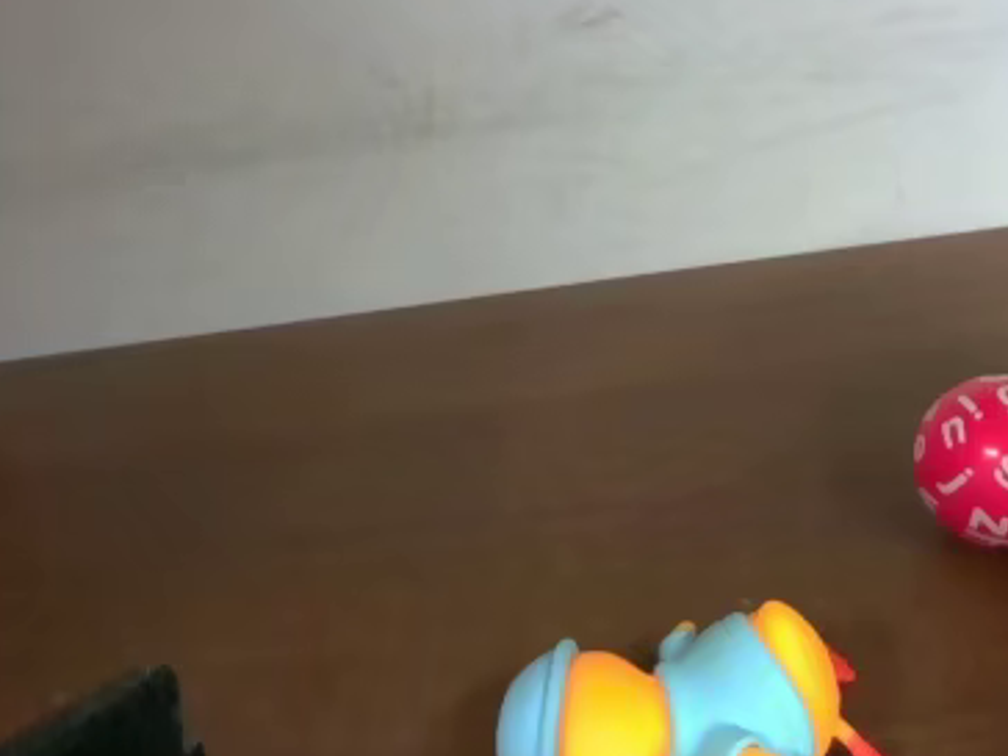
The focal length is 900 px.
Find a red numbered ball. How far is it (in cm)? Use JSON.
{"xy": [1003, 441], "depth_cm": 31.8}
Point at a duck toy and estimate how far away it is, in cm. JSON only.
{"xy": [721, 724], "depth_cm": 24.9}
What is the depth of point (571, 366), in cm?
53.2
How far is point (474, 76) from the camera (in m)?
0.577
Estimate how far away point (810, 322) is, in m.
0.533
